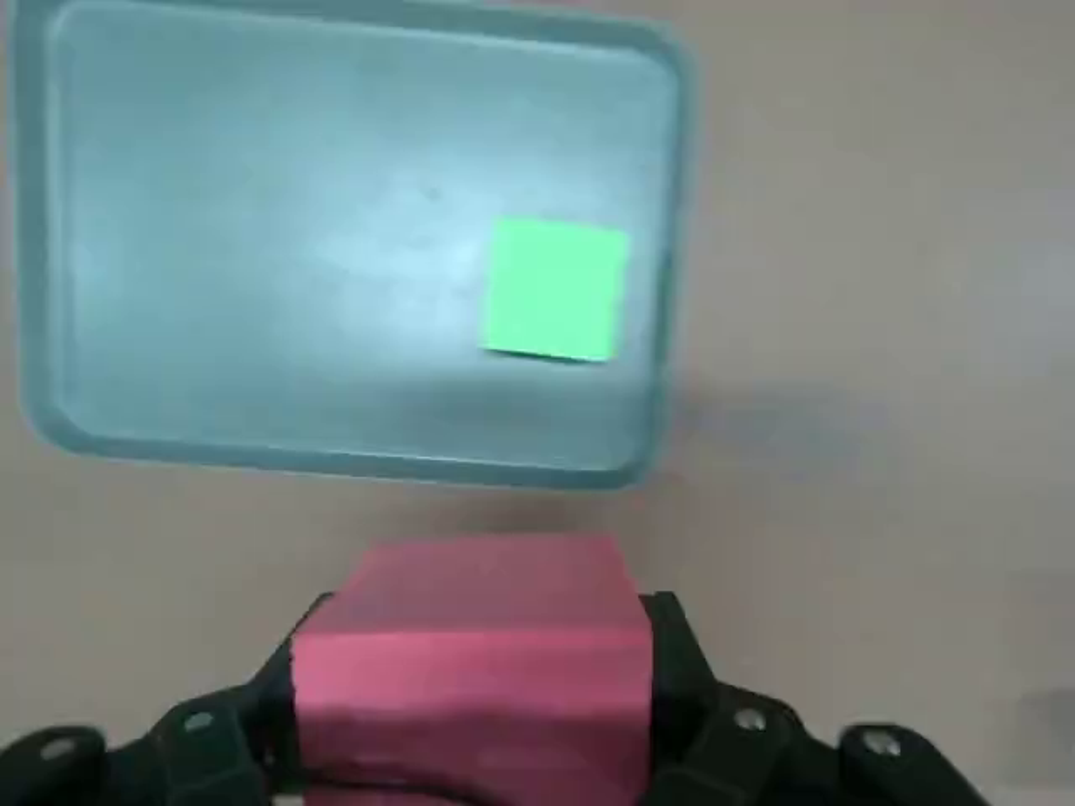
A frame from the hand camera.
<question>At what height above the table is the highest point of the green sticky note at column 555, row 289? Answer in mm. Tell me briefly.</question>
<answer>Its top is 65 millimetres up.</answer>
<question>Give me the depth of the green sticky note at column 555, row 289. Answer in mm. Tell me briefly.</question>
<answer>Somewhere near 298 millimetres.</answer>
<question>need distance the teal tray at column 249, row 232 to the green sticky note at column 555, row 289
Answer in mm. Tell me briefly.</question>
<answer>Roughly 178 millimetres in a straight line.</answer>
